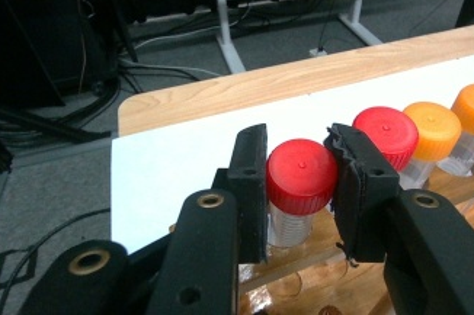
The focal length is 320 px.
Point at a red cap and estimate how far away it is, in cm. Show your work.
Pixel: (301, 166)
Opposite edges: (301, 140), (301, 215)
Span in pixels = 215 − 140 = 75 px
Real span ≈ 2.2 cm
Depth = focal length × real span ÷ span in pixels = 320 × 2.2 ÷ 75 = 9.4 cm
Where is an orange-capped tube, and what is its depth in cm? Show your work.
Pixel: (436, 121)
Opposite edges: (428, 176), (433, 104)
Span in pixels = √((433 − 428)² + (176 − 104)²) = 72 px
Real span ≈ 2.7 cm
Depth = focal length × real span ÷ span in pixels = 320 × 2.7 ÷ 72 = 12.0 cm
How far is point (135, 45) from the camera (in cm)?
171.5
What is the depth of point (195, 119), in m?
0.340
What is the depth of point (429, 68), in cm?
36.9
